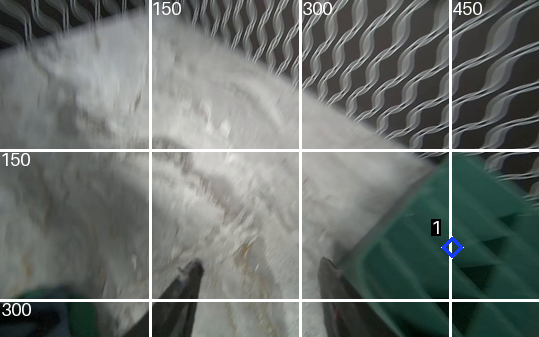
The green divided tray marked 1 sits 0.323 metres from the gripper's fingertips.
